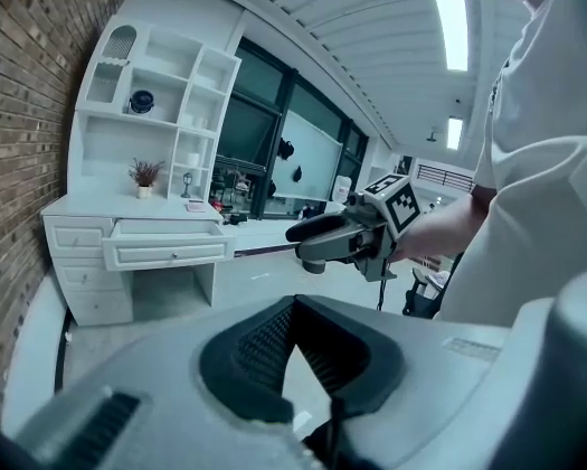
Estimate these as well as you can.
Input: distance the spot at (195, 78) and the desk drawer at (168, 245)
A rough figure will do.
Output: approx. 1.3 m
